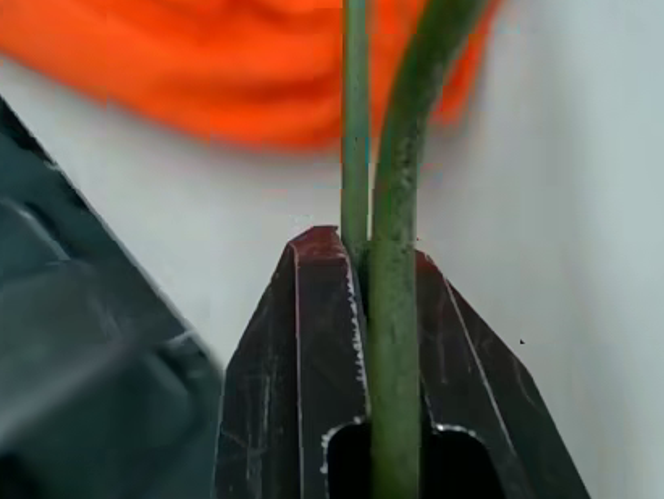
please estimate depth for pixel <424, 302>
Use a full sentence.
The depth at pixel <424, 302> is 7.1 cm.

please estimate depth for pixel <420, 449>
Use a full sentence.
The depth at pixel <420, 449> is 6.2 cm.

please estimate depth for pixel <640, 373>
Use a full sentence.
The depth at pixel <640, 373> is 19.8 cm.

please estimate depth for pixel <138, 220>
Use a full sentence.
The depth at pixel <138, 220> is 19.2 cm.

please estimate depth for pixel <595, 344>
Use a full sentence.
The depth at pixel <595, 344> is 19.8 cm.

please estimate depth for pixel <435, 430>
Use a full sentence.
The depth at pixel <435, 430> is 6.1 cm.

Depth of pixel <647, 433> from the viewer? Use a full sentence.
The distance from the camera to pixel <647, 433> is 19.7 cm.

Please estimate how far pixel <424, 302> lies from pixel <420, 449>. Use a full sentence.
Measured point to point, pixel <424, 302> and pixel <420, 449> are 1.6 cm apart.

